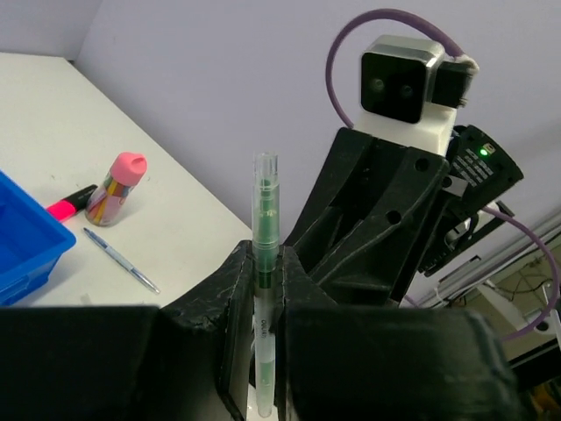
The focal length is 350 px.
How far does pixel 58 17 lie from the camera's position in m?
0.698

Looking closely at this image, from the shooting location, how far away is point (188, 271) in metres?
0.584

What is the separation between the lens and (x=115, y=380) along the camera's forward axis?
30 mm

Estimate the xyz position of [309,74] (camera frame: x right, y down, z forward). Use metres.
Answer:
(0.059, -0.280, 0.692)

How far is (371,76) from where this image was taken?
199 millimetres

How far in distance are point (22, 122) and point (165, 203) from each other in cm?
26.5

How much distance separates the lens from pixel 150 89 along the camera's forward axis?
794 millimetres

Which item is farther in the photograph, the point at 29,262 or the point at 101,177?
the point at 101,177

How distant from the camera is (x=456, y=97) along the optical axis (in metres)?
0.191

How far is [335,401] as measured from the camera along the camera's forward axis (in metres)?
0.029

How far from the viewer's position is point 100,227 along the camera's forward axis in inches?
20.70

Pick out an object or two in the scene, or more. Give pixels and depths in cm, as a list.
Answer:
- thin pen [121, 260]: 50.4 cm

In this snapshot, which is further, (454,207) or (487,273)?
(487,273)

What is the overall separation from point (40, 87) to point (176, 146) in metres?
0.285

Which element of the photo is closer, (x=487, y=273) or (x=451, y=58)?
(x=451, y=58)

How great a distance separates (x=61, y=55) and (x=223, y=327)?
0.949m

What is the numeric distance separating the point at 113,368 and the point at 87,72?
97.8cm

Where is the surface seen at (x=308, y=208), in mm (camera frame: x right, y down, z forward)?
(16, -3, 190)
